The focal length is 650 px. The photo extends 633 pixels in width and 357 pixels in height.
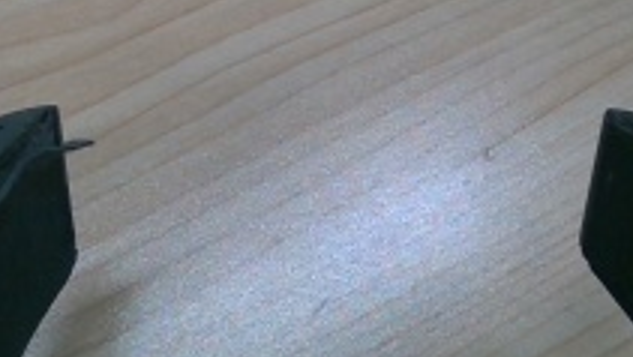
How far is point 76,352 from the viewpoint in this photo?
10.9cm

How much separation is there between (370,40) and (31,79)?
0.251 feet

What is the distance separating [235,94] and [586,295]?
81mm

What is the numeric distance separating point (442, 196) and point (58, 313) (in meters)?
0.08

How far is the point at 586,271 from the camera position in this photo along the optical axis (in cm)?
12.9

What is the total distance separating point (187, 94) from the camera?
0.455ft

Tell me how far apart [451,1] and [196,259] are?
0.09m

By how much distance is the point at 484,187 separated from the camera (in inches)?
5.38

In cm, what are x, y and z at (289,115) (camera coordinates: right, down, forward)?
(-0.6, -1.4, 13.9)

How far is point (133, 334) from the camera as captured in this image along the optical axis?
4.40 inches

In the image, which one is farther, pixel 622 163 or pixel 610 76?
pixel 610 76

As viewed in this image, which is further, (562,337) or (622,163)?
(562,337)

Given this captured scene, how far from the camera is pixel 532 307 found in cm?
12.4

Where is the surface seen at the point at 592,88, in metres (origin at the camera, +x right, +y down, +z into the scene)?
(0.065, -0.021, 0.155)

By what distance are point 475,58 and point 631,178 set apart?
7.0 centimetres

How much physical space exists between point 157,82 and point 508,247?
3.17 inches

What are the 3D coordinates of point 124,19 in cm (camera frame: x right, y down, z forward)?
(-4.4, -3.7, 14.7)

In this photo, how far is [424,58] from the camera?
15.3 centimetres

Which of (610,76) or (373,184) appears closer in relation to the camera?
(373,184)

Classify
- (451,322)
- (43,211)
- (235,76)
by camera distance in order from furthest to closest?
(235,76) > (451,322) > (43,211)

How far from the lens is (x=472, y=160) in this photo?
14.0cm

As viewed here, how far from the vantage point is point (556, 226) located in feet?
0.44

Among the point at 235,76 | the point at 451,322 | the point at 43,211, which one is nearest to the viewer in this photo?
the point at 43,211
